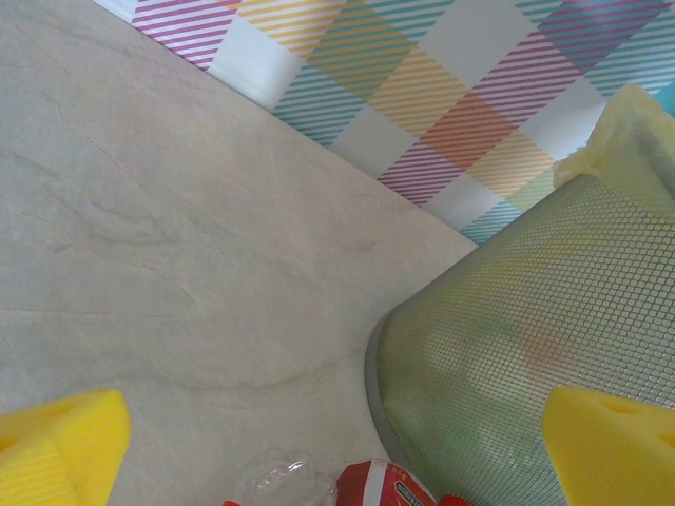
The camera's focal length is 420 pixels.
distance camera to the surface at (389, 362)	0.397 m
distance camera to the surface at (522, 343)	0.284 m
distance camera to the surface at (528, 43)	0.442 m
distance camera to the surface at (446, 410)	0.334 m
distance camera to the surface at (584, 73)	0.464 m
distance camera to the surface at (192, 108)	0.433 m
